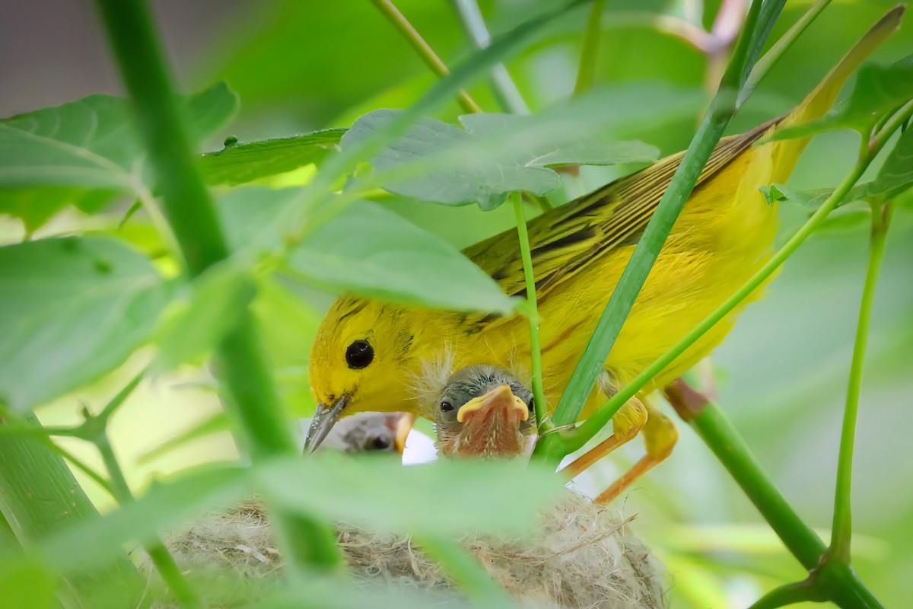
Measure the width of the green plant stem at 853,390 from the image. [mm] Approx. 2 millimeters.
